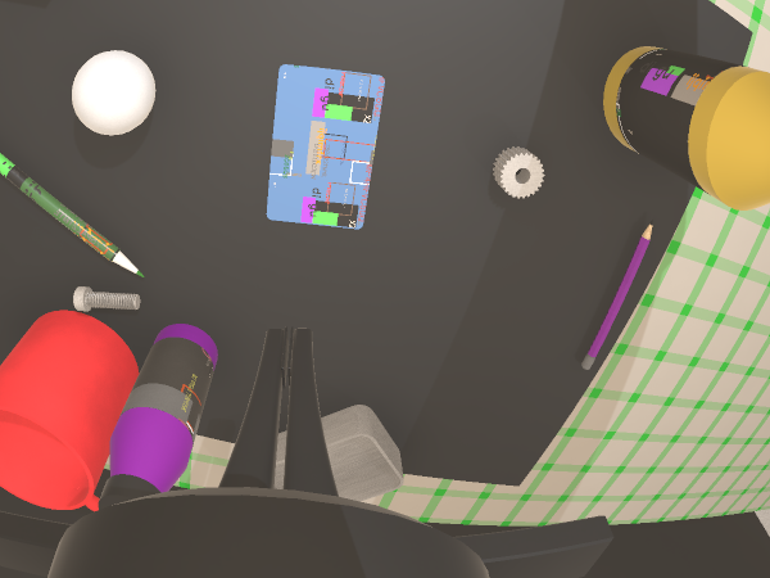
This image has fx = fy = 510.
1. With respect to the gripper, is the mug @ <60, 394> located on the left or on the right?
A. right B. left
B
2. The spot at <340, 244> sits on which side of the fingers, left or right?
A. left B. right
B
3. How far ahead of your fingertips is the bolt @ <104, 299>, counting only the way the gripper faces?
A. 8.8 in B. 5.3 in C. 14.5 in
B
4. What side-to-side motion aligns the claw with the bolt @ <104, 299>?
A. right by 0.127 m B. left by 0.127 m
B
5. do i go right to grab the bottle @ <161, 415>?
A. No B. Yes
A
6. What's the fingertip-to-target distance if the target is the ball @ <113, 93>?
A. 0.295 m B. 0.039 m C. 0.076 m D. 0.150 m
D
